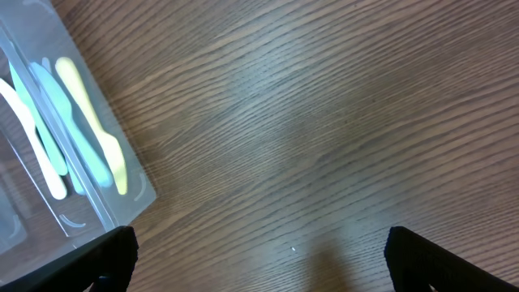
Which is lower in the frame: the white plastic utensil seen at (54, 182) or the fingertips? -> the fingertips
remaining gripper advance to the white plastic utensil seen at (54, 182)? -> 218 millimetres
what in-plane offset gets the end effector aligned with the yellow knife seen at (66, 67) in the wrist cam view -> 225 millimetres left, 27 millimetres up
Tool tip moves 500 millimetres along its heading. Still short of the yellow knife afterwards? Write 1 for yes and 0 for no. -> 0
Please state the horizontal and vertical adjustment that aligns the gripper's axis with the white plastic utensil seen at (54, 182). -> 268 millimetres left, 117 millimetres down
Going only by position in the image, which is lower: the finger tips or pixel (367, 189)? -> the finger tips
